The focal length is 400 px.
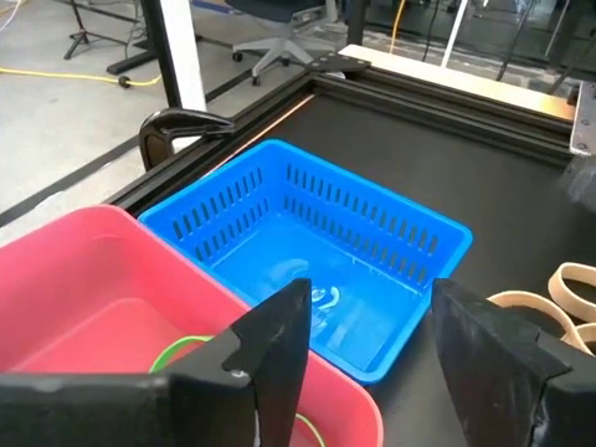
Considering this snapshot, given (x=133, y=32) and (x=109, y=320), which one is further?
(x=133, y=32)

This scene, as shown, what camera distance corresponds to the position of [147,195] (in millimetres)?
305

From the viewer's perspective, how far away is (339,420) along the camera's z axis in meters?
0.160

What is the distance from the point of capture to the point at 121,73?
2.400 m

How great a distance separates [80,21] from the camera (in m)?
2.750

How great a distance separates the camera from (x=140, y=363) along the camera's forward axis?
0.723ft

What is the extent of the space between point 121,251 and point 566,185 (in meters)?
0.220

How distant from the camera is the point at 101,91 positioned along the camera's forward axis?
222.0 centimetres

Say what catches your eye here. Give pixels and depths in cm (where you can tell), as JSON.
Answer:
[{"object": "green rubber band", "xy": [184, 354]}, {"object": "blue basket", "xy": [308, 248], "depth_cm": 28.1}]

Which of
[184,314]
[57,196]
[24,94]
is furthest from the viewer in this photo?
[24,94]

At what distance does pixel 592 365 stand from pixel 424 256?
0.186 metres

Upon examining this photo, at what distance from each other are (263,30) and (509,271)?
3.112 m

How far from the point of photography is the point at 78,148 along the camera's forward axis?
1.816 metres

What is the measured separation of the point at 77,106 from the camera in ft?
6.850

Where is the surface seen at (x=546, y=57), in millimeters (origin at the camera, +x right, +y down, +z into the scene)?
(1823, -1216, 2771)

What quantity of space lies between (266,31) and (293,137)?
9.489 ft

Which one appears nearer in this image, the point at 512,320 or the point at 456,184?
the point at 512,320

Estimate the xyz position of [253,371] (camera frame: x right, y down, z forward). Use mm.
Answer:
(-6, 21, 59)
